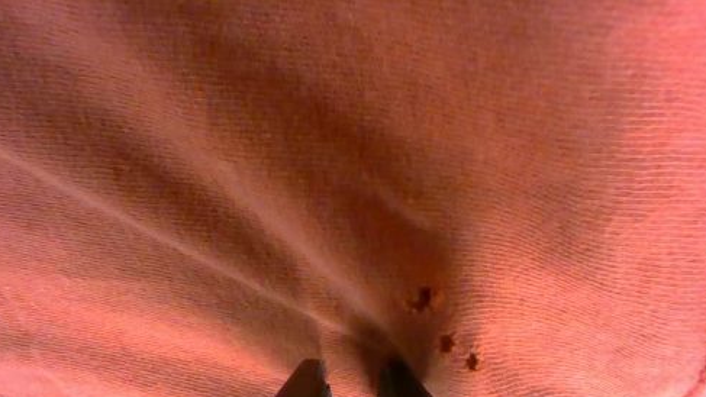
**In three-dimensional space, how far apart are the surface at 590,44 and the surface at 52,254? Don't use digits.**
Ten centimetres

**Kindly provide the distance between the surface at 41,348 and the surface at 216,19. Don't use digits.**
Nine centimetres

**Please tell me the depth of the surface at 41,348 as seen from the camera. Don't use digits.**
Eleven centimetres

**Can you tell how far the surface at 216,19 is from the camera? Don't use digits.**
Seven centimetres

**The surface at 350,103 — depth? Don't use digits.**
Seven centimetres

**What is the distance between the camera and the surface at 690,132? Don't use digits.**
Six centimetres

